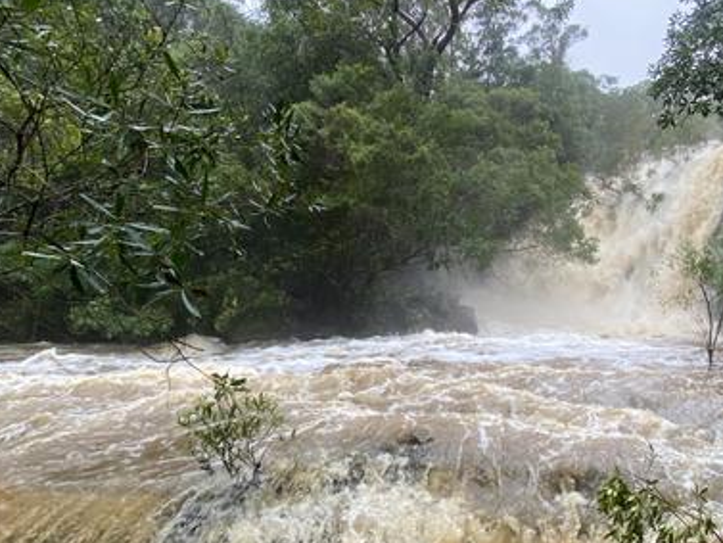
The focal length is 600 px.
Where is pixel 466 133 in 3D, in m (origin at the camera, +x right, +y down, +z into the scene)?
(2.31, -2.93, 12.91)

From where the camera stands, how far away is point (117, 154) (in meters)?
1.94

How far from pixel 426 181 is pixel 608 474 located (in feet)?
26.9

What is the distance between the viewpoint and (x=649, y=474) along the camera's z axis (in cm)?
407

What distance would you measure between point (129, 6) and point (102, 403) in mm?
4621

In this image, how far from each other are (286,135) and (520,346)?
865 centimetres

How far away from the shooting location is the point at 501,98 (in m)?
15.2

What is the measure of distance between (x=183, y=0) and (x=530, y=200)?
11267 millimetres

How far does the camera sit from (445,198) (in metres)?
12.1

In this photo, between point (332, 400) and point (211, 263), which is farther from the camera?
point (211, 263)

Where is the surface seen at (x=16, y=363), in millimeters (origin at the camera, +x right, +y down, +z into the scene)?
(-4931, 1369, 9140)

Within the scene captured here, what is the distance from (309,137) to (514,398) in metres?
7.23

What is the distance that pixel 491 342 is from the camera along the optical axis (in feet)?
35.4

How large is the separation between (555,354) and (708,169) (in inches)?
376

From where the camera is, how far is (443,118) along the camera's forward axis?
12.2 m

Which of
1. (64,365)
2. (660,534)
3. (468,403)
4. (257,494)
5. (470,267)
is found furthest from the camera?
(470,267)

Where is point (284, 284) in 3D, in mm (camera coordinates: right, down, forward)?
(-1625, 332, 13404)

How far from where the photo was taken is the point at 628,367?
7899mm

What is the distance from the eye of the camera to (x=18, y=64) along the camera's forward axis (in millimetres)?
2129

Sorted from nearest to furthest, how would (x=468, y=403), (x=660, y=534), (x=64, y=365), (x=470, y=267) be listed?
(x=660, y=534), (x=468, y=403), (x=64, y=365), (x=470, y=267)

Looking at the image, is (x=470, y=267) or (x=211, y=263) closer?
(x=211, y=263)

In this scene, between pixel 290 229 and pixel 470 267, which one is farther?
pixel 470 267

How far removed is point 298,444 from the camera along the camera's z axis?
4.99 meters
